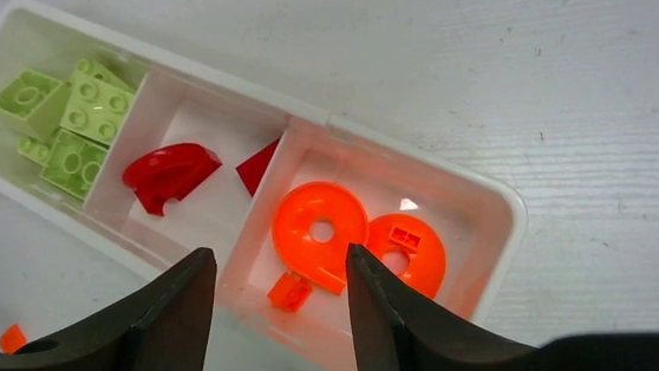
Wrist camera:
How far does the hand need to go straight ahead to be even with the green block at x=30, y=104?
[A] 12.4 centimeters
[B] 23.2 centimeters
-> [A] 12.4 centimeters
How far does the hand need to go straight ahead to be even with the white tray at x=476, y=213?
[A] 37.8 centimeters
[B] 4.8 centimeters
[C] 19.0 centimeters
[D] 9.6 centimeters
-> [B] 4.8 centimeters
Gripper needs to go left or right to reach the white tray?
[A] right
[B] left
-> [A] right
